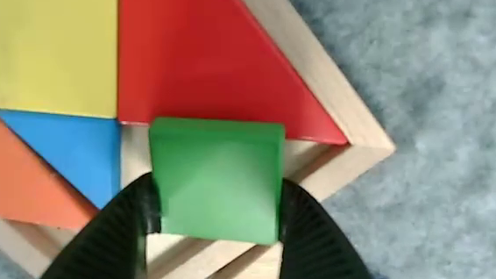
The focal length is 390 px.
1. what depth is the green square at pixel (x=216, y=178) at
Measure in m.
0.108 m
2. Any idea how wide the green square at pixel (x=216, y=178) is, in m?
0.036 m
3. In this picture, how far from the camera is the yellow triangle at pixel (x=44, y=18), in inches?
4.1 in
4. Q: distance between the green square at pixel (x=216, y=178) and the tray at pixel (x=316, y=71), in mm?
41 mm
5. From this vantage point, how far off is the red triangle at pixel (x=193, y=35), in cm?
10.7 cm
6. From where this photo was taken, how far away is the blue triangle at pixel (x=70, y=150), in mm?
118 mm
